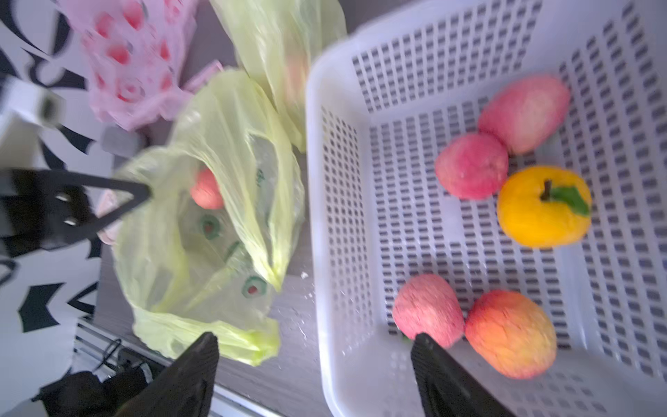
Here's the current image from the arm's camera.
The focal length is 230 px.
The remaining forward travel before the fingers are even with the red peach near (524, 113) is 15.6 centimetres.
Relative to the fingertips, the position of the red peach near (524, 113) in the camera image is higher.
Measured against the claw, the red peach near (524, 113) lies right.
